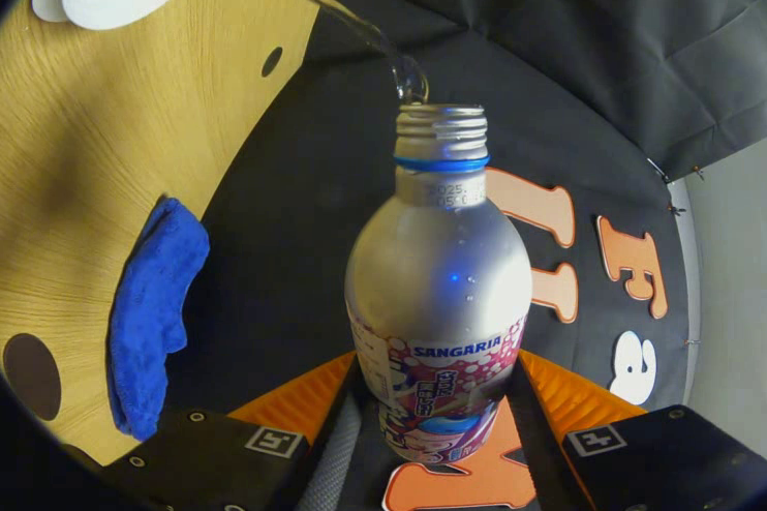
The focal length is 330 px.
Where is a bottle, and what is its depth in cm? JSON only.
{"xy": [436, 290], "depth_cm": 8.1}
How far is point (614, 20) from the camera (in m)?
0.631
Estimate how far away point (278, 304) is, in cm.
34.8
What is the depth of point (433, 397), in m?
0.093
